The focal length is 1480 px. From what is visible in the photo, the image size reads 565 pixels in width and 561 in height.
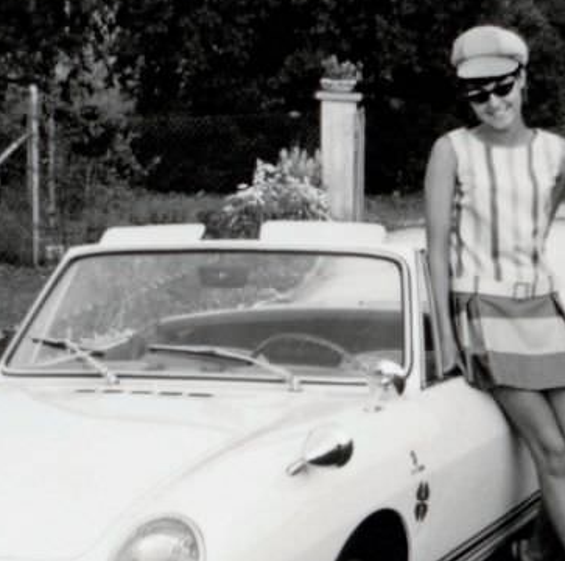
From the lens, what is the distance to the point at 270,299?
4938mm

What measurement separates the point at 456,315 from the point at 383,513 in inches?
32.6

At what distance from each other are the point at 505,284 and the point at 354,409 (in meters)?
0.63

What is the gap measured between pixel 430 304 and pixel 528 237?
0.36 m

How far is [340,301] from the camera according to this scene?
489cm

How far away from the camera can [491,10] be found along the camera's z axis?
78.9ft

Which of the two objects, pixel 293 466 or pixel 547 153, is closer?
pixel 293 466

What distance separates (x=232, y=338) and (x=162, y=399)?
78cm

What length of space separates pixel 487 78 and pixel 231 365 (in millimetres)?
1116

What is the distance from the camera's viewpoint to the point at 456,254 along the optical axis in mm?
4345

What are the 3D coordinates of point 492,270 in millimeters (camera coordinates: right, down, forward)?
(606, -29, 4273)

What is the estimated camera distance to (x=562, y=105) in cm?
2710

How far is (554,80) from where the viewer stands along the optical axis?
1050 inches

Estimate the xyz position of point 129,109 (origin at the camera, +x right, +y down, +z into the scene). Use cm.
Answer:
(-212, -237, 2051)

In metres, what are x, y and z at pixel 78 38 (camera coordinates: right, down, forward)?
(-3.04, -3.61, 21.93)

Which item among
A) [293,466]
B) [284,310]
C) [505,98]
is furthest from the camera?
[284,310]

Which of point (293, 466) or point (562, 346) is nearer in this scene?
point (293, 466)

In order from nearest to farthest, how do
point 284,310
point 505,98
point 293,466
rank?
1. point 293,466
2. point 505,98
3. point 284,310

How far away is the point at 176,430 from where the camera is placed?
12.1 feet

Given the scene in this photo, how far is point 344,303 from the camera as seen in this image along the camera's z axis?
487 cm

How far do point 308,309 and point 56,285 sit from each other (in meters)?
0.86

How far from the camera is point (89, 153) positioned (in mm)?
15763
